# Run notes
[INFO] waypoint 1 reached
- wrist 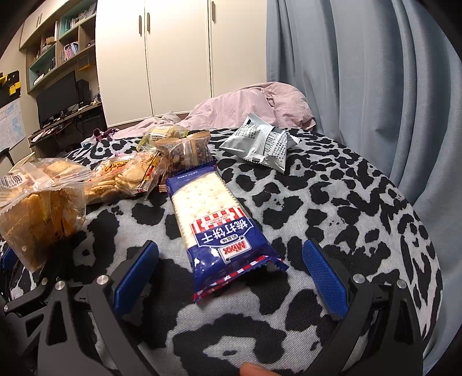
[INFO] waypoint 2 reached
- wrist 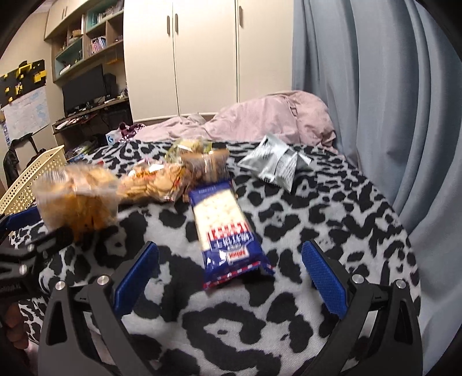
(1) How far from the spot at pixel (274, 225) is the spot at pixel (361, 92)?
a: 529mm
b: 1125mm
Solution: a
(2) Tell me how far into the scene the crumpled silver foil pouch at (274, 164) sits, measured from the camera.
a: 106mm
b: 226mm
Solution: b
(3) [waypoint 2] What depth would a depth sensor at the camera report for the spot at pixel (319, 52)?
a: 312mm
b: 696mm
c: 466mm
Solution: b
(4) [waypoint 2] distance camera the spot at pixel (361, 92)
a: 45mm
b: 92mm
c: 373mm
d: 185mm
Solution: c
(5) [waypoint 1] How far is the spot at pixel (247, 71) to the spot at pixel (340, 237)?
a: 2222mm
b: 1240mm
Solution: b
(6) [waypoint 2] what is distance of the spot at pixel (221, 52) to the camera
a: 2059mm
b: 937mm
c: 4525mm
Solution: b
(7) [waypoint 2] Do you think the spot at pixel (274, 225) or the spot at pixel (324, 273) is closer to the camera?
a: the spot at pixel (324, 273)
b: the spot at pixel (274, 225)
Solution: a
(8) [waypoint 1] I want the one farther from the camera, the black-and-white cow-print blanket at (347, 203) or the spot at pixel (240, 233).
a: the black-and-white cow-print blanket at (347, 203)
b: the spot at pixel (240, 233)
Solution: a
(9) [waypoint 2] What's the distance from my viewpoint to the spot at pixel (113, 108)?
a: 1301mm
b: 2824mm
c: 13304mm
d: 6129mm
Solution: a
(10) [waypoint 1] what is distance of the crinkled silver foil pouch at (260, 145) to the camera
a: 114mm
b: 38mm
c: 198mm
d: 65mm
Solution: c
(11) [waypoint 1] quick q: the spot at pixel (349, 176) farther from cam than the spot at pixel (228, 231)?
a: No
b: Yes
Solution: b
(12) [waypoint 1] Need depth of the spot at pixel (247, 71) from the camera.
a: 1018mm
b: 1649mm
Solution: a
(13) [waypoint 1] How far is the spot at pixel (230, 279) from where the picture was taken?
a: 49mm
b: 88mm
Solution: b
